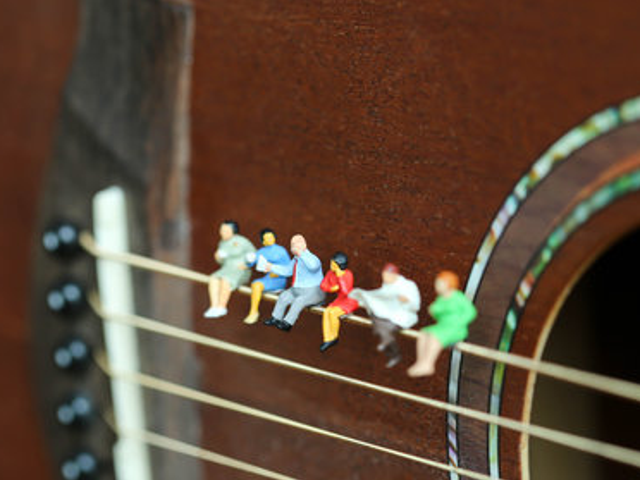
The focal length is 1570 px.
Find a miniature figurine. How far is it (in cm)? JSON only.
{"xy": [444, 324], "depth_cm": 25.7}
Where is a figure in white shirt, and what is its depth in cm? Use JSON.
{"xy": [391, 310], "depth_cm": 26.3}
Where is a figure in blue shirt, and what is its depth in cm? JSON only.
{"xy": [300, 284], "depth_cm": 26.8}
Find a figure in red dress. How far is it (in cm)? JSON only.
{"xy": [341, 300], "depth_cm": 26.7}
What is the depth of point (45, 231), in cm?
31.6
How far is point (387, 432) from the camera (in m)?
0.28
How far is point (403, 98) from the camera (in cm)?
26.7
